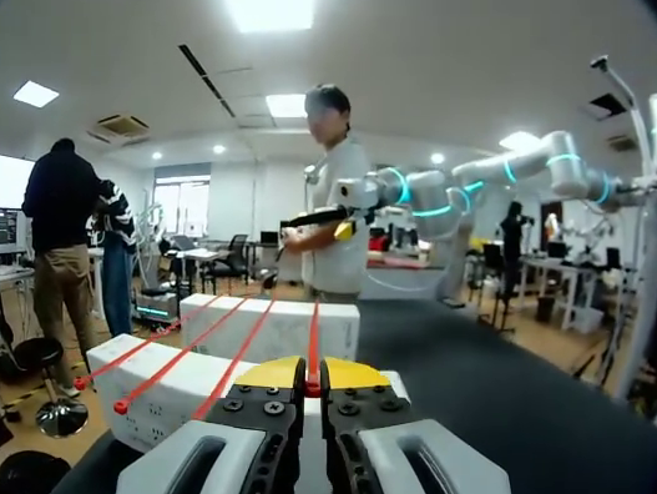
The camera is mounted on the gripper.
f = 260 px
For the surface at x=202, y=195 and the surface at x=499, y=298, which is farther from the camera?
The surface at x=202, y=195.
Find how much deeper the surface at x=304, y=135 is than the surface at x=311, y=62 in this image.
178 cm.
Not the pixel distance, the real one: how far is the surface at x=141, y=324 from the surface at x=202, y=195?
312 cm.
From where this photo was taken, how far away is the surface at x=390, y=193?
64 cm.
